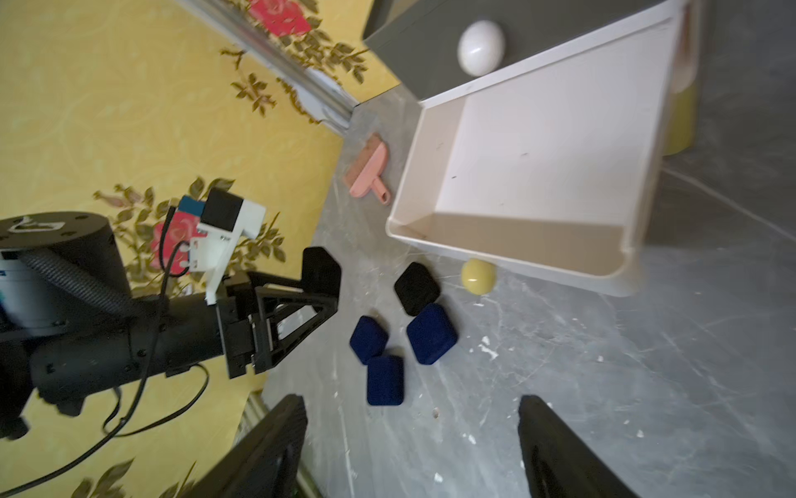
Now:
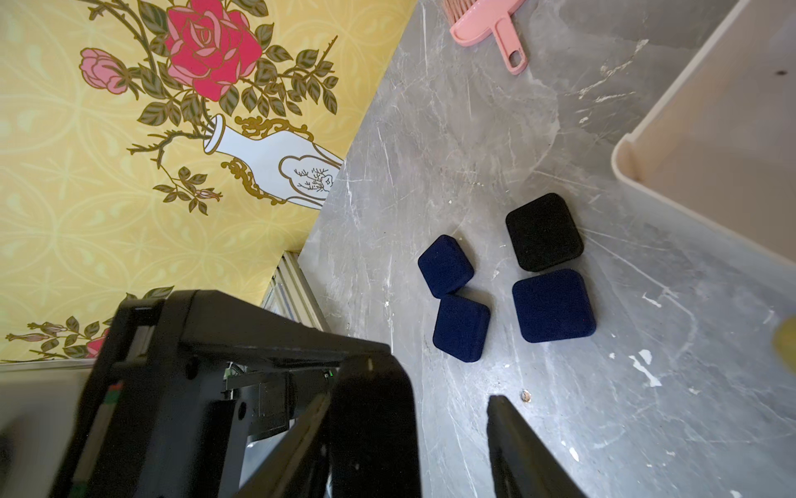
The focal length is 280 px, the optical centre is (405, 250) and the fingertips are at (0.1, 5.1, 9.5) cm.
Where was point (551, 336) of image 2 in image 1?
[431, 353]
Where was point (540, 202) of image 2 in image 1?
[407, 270]
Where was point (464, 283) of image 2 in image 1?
[383, 346]
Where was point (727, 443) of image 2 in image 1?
[535, 373]
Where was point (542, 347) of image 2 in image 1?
[436, 367]
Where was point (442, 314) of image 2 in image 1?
[370, 376]
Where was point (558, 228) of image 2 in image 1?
[418, 281]
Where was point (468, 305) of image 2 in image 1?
[383, 358]
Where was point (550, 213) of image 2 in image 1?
[413, 274]
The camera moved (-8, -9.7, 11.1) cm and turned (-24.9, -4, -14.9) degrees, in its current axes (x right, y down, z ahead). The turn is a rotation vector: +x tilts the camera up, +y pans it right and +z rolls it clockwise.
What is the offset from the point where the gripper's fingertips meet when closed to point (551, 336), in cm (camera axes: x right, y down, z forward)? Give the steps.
Match in image 1: (431, 353)
Lens distortion: small
Corrected for the turn = (431, 353) rotated by (24.9, 4, 14.9) degrees = (438, 234)
Shift in x = 438 - 551 = -113 px
Pixels from centre = 438 - 405 = 33 px
Depth = (focal length * move right - pixels from centre * move ahead) / shift = (280 * (-8) - 33 * 11.1) / (-113) = (-2240 - 366.3) / (-113) = -2606.3 / (-113) = 23.1 cm
Right of the camera ~ 12.0 cm
Down from the camera ~ 6.6 cm
From the fingertips = (right, down, depth) - fingertips = (12.0, 6.6, 23.1) - (0.1, 5.1, 9.5) = (11.9, 1.5, 13.6) cm
Would closing now pinch that exact spot? no
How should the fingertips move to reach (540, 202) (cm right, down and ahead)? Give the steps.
Match in image 1: (407, 270)
Lens distortion: small
Corrected for the turn = (407, 270) rotated by (24.9, 4, 14.9) degrees = (439, 147)
Shift in x = 439 - 540 = -101 px
Pixels from centre = 439 - 405 = 34 px
Depth = (focal length * move right - pixels from centre * move ahead) / shift = (280 * (-8) - 34 * 11.1) / (-101) = (-2240 - 377.4) / (-101) = -2617.4 / (-101) = 25.9 cm
Right of the camera ~ 12.4 cm
Down from the camera ~ -4.1 cm
From the fingertips = (right, down, depth) - fingertips = (12.4, -4.1, 25.9) - (0.1, 5.1, 9.5) = (12.3, -9.2, 16.4) cm
Would closing now pinch that exact spot? no
